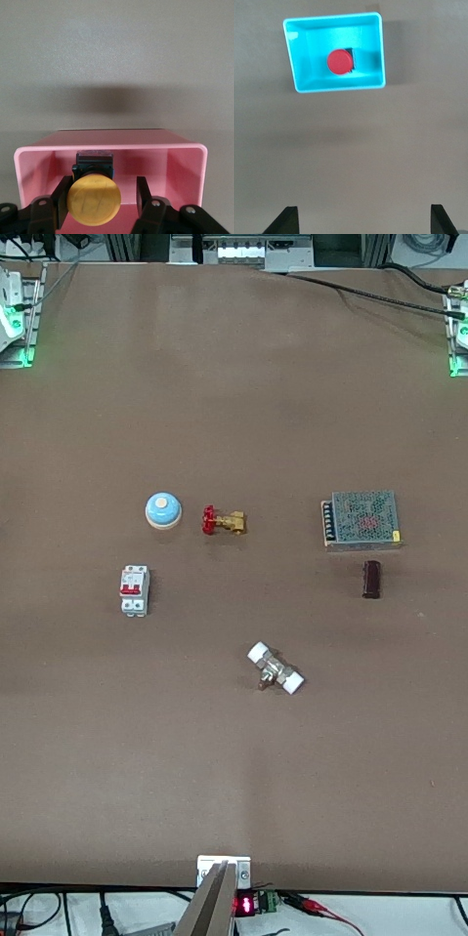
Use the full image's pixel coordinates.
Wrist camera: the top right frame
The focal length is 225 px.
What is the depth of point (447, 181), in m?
0.493
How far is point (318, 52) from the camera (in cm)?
39.9
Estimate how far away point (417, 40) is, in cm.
39.4
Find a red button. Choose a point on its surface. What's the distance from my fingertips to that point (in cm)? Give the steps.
Where the fingertips would meet: at (365, 210), depth ≈ 16.4 cm
Red button: at (339, 62), depth ≈ 33.1 cm
Ahead = object depth − fingertip depth = 33.1 − 16.4 = 16.7 cm
Right of the fingertips ≈ -4.9 cm
Down from the fingertips ≈ -15.6 cm
Straight-line distance = √(ahead² + right² + down²) = √(16.7² + (-4.9)² + (-15.6)²) = 23.4 cm
